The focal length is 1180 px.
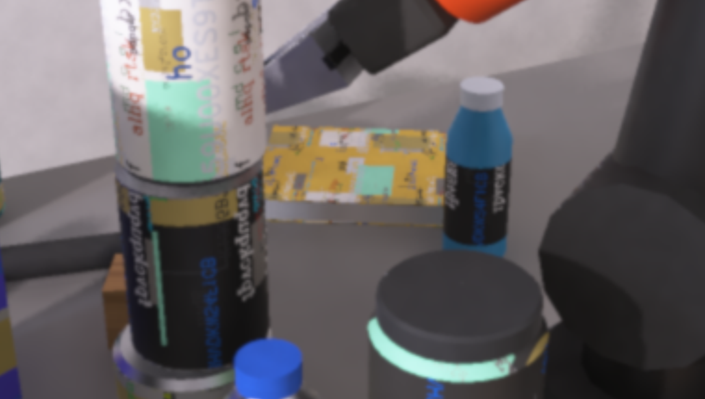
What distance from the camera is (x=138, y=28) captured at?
537mm

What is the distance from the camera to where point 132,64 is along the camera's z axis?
548mm

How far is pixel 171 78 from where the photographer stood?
0.545m

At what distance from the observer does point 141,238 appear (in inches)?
23.38

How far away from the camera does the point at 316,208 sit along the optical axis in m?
0.906

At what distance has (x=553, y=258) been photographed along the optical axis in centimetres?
62.2

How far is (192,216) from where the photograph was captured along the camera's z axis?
22.87 inches
